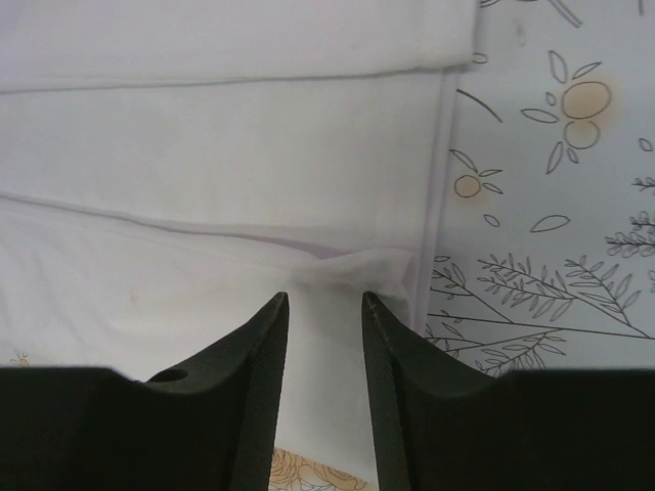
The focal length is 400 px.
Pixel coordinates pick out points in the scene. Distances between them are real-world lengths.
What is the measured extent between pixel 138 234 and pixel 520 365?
7.32 inches

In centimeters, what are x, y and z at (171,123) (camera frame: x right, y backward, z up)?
(-7.2, -18.4, 5.8)

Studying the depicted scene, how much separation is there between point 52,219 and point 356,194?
188mm

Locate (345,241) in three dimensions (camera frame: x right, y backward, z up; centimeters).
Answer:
(0.7, -16.3, 0.3)

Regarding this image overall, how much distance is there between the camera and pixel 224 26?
16.3 centimetres

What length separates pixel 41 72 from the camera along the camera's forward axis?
20.9 cm

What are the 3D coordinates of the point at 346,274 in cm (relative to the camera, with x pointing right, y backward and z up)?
(0.8, -16.5, -1.0)

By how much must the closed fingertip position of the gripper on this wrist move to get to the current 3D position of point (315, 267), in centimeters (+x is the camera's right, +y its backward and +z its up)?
(-0.4, -2.1, 1.2)

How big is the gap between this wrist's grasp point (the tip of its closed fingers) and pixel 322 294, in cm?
2.3

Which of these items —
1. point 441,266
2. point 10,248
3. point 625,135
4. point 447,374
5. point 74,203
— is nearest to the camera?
point 447,374

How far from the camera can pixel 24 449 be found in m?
0.03

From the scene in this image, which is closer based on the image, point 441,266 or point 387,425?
point 387,425

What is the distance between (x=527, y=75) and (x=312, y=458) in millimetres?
185

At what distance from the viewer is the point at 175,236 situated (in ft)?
0.65

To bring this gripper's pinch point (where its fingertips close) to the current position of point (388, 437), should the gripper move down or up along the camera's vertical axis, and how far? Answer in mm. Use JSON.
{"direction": "down", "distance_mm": 21}

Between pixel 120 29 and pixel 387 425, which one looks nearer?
pixel 387 425

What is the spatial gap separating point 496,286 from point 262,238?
97mm

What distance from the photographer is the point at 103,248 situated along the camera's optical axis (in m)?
0.22

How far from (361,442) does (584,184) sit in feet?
0.45

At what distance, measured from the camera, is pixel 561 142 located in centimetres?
12.6

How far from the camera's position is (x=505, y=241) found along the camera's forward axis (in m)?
0.14

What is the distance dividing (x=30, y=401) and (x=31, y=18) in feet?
0.82

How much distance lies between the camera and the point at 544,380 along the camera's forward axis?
0.110 feet

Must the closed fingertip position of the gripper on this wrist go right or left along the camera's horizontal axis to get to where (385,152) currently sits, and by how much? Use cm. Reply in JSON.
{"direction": "right", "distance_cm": 2.3}

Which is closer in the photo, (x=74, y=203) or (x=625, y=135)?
(x=625, y=135)

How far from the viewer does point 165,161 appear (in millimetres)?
190

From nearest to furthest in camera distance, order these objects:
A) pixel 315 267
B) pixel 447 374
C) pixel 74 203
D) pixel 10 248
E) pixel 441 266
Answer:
pixel 447 374 → pixel 441 266 → pixel 315 267 → pixel 74 203 → pixel 10 248
